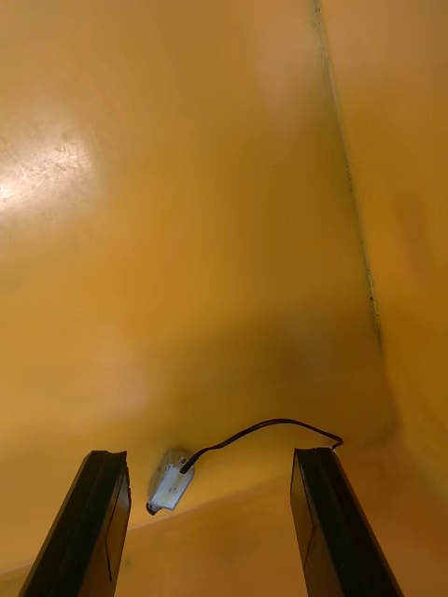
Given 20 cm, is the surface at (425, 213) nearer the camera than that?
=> Yes
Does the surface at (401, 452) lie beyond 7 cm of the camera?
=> Yes
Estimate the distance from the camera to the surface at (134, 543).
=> 15.2 cm
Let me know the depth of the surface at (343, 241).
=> 12.4 cm
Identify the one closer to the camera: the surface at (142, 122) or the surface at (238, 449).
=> The surface at (142, 122)
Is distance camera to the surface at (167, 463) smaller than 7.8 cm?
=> No
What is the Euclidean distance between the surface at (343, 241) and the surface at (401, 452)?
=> 9.2 cm
